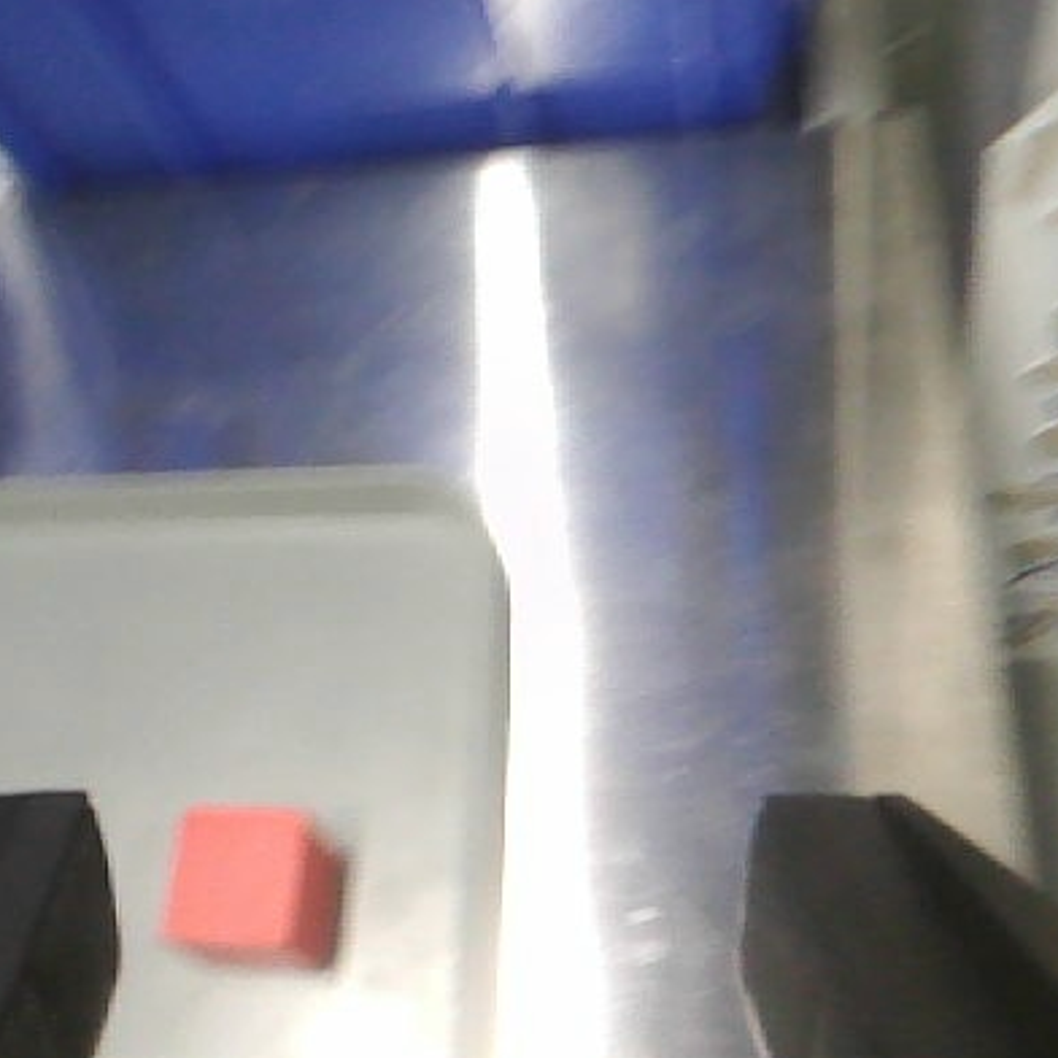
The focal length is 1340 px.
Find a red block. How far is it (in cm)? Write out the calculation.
Location: (255, 892)
Edges: (248, 961), (263, 808)
Size in the image = √((263 − 248)² + (961 − 808)²) = 154 px
Physical size ≈ 3.9 cm
Distance = focal length × physical size / size in the image = 1340 × 3.9 / 154 = 33.9 cm
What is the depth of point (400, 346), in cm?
47.1
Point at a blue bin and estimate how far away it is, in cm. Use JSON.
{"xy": [112, 55], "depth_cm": 47.9}
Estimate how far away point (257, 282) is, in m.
0.50
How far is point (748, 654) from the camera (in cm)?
39.1
